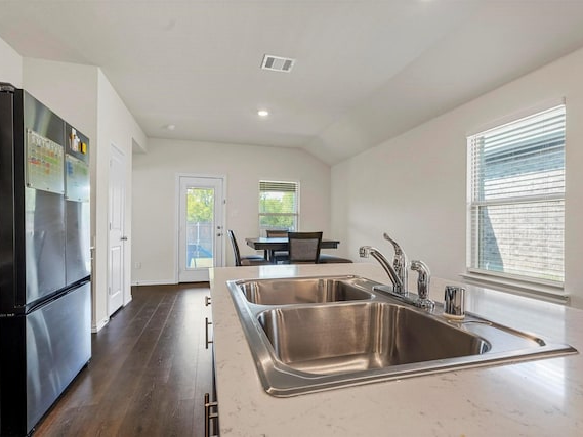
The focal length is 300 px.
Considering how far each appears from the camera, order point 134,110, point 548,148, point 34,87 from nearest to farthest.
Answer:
point 548,148
point 34,87
point 134,110

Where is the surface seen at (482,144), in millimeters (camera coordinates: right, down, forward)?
(1849, -716, 2967)

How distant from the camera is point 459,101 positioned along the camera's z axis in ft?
10.0

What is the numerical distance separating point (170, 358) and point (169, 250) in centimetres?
319

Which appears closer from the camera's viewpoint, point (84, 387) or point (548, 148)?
point (84, 387)

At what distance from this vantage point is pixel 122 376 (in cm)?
215

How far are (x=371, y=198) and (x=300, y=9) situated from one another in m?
3.17

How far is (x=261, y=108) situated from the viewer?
406cm

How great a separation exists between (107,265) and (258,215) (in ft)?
9.84

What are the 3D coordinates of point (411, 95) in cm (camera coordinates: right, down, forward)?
(128, -132, 327)

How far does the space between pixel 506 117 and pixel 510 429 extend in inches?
116

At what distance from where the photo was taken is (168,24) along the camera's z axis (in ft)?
7.62

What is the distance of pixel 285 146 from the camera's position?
6.01 meters

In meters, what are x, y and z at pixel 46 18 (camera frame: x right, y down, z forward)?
(-1.82, -1.48, 2.25)

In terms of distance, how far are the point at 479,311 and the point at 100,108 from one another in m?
3.50

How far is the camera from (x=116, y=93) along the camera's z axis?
3511 mm

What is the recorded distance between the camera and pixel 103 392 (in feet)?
6.37

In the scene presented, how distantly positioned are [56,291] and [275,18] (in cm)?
234

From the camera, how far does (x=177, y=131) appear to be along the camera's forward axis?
5010 millimetres

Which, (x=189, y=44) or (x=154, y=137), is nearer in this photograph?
(x=189, y=44)

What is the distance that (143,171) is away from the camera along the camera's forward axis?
5.28 m

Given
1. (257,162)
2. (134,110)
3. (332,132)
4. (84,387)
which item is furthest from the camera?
(257,162)

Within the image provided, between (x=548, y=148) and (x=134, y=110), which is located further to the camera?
(x=134, y=110)
